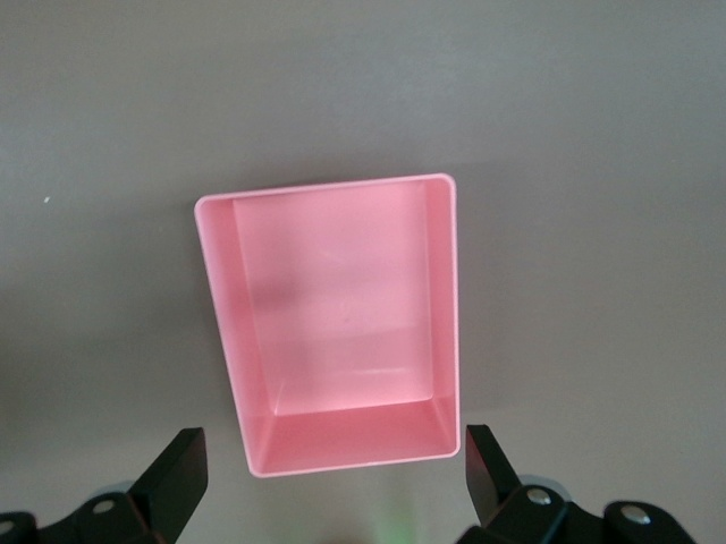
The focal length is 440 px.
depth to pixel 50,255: 50.3 cm
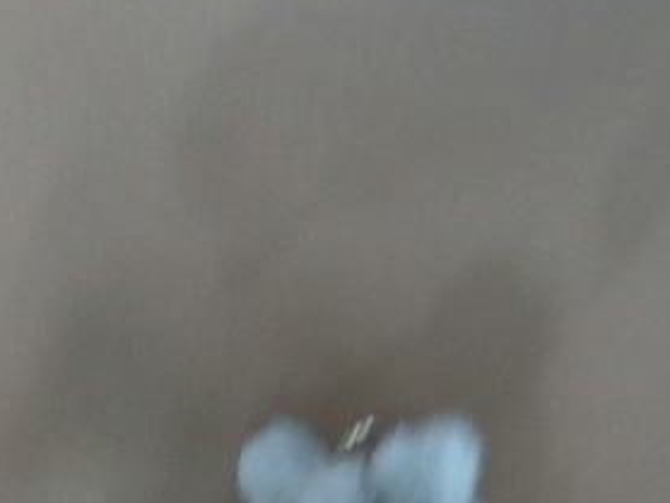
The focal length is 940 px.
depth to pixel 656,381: 25.4 cm
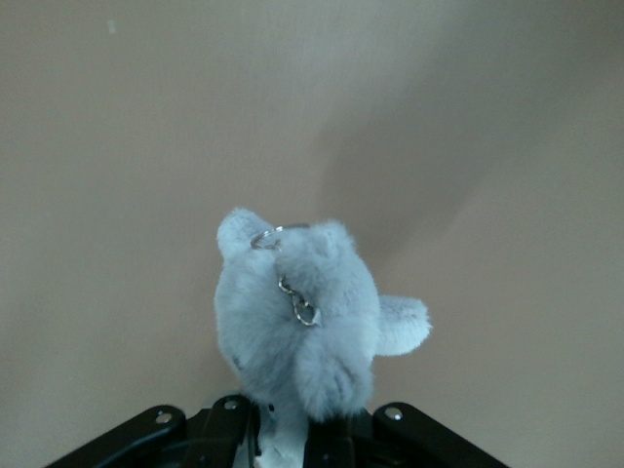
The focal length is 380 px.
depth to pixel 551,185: 26.7 cm
